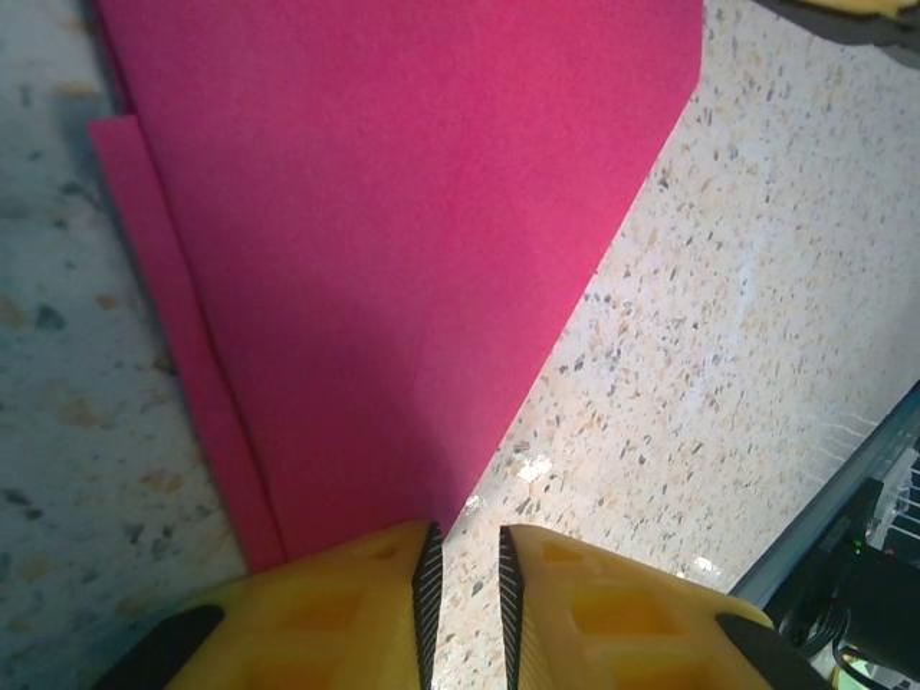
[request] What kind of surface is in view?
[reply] It is a pale, speckled surface with tan and grey flecks, like terrazzo.
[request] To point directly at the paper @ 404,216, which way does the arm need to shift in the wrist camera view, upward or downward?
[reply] Nudge it up.
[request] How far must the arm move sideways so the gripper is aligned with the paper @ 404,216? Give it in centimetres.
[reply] Estimate: 0.8 cm left.
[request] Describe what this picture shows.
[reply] A gripper with yellow fingers and black ridged tips is over a bright pink, folded sheet that lies on a pale speckled surface, with dark equipment and cables at the lower right.
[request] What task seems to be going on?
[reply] A gripper seems to be handling or folding a sheet of pink paper, though the exact task isn't clear.
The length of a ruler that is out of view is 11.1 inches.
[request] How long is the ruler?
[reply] The ruler is 11.1 inches long.
